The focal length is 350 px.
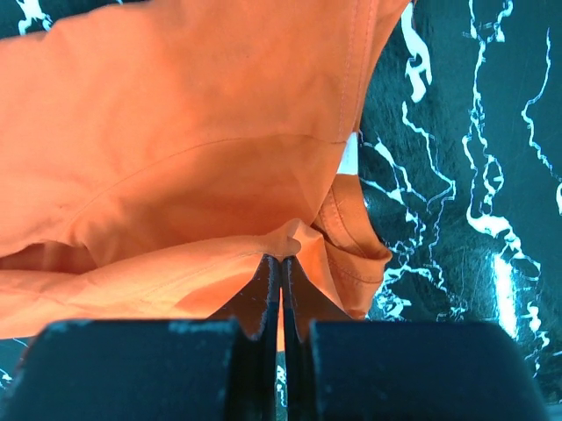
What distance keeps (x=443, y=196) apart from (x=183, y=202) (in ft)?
0.564

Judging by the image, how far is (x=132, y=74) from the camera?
0.618 feet

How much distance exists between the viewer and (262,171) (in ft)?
0.711

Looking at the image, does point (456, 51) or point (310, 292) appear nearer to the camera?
point (310, 292)

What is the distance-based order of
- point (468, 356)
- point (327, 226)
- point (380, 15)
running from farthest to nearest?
point (327, 226) → point (380, 15) → point (468, 356)

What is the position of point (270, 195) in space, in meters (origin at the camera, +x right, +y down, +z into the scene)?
(-0.009, -0.012, 0.224)

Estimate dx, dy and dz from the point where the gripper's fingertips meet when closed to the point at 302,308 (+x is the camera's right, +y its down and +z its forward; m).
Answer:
(0.006, 0.004, -0.064)

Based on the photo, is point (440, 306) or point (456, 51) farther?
point (440, 306)

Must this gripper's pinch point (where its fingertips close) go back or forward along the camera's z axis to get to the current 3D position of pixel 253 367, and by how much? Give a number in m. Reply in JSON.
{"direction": "back", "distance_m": 0.099}

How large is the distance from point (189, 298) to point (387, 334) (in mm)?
230

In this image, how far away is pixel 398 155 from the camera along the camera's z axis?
21.2 cm

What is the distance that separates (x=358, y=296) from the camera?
242 mm

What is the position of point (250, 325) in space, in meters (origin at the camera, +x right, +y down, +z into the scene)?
(-0.007, 0.024, 0.073)

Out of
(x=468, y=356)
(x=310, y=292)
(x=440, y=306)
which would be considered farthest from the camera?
(x=440, y=306)

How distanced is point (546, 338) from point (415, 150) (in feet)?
0.711

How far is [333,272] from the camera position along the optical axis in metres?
0.240

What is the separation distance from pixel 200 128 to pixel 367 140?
0.329 ft

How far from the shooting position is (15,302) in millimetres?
266

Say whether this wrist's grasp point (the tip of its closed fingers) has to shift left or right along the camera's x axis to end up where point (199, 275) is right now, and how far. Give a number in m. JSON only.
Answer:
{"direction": "left", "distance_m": 0.054}

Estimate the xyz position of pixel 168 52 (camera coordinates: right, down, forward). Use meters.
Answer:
(-0.062, -0.086, 0.182)

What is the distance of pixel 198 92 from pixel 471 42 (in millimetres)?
148

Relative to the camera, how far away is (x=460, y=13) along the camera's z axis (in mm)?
172

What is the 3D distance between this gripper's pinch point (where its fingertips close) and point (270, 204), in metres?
0.081

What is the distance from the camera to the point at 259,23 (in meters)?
0.174

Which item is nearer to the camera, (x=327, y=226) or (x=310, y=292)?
(x=310, y=292)

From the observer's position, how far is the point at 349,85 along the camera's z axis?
186 millimetres

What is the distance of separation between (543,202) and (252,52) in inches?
8.14
